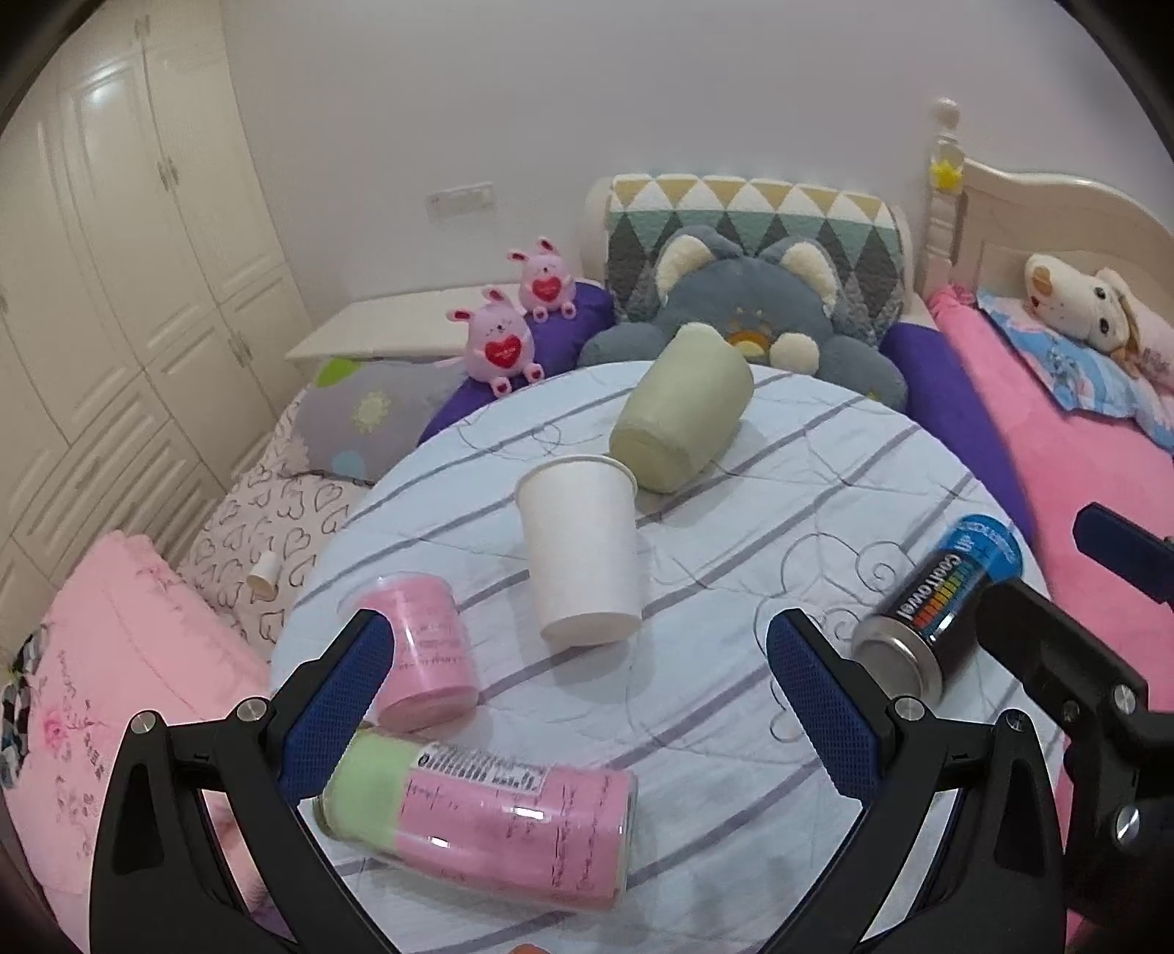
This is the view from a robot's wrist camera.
<question>Verify: width of the white paper cup at <577, 501> > 100 millimetres? Return a boolean.</question>
<answer>false</answer>
<question>What's the z-distance of the pink cup at <430, 687> from the camera, in millimetres?</question>
<answer>Close to 188 millimetres.</answer>
<question>how long is the white paper cup at <577, 501>
Answer in millimetres.</question>
<answer>About 102 millimetres, I think.</answer>
<question>Tell me the distance from the viewpoint to the white paper cup at <577, 501>. Answer in millimetres.</question>
<answer>Looks like 235 millimetres.</answer>
